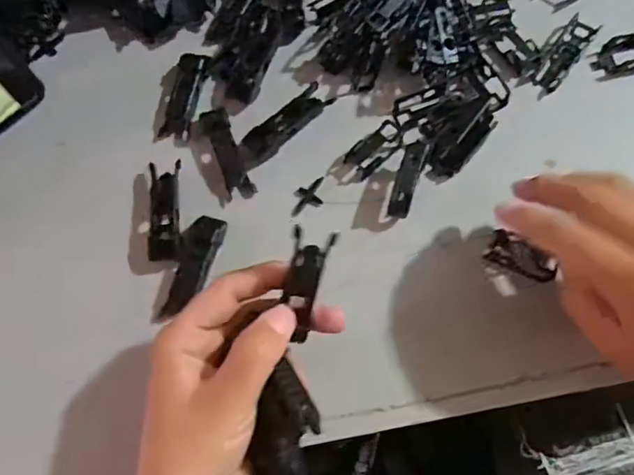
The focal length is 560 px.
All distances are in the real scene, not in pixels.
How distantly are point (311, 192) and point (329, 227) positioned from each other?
1.03 inches

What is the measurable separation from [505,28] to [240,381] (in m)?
0.294

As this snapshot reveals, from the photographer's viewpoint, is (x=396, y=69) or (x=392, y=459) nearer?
(x=396, y=69)

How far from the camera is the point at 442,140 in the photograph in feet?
1.157

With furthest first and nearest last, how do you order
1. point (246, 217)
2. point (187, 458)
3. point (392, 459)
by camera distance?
point (392, 459) → point (246, 217) → point (187, 458)

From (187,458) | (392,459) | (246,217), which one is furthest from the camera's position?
(392,459)

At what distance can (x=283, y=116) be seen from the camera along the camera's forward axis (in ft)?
1.199

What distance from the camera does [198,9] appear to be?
1.301 ft

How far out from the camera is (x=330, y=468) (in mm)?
489

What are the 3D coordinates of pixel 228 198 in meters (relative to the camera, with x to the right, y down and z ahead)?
(-0.056, -0.024, 0.350)

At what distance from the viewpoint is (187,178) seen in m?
0.354

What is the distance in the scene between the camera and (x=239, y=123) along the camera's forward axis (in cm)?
36.9

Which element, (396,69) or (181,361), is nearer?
(181,361)

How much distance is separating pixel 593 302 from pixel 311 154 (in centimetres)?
18.6

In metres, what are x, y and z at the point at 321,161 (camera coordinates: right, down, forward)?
(0.003, -0.049, 0.359)

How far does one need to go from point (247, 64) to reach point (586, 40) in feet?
0.762

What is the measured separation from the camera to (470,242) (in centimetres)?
33.1

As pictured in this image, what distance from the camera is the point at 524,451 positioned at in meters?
0.417

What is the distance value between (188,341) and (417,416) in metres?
0.131

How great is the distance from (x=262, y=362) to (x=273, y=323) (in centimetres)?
1.8

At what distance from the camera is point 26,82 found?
0.376 meters

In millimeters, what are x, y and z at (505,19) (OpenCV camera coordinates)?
(129, -148, 379)
